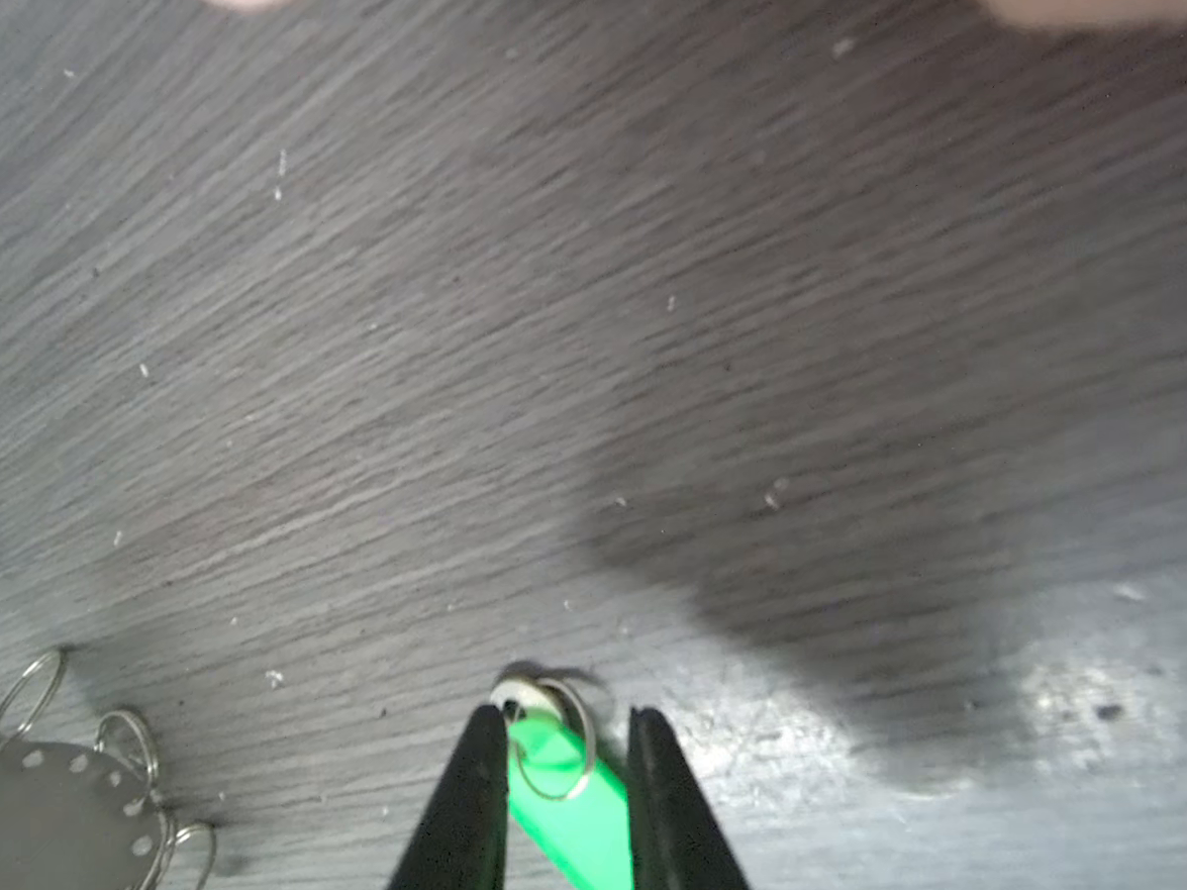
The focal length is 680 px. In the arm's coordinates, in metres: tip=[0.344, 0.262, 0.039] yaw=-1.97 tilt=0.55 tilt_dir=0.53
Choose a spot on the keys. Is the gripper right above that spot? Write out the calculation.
Keys: pixel (571, 799)
Going straight down, the gripper lands at: (624, 649)
Error right in the picture ≈ -0.008 m
Error up in the picture ≈ -0.026 m
Picture right, in the arm's axes = (cos(yaw), sin(yaw)) = (cos(-1.97), sin(-1.97)) = (-0.389, -0.921)
Picture up, in the arm's axes = (-sin(yaw), cos(yaw)) = (0.921, -0.389)
Move = error right * picture right + error up * picture up = -0.008 * (-0.389, -0.921) + (-0.026) * (0.921, -0.389) = (-0.021, 0.017) m
Goal = tip + move = (0.344, 0.262) + (-0.021, 0.017) = (0.323, 0.279) m
Distance to move = sqrt((-0.021)^2 + 0.017^2) = 0.027 m
Lined up (within 0.02 m)? 0.027 >= 0.02, so no
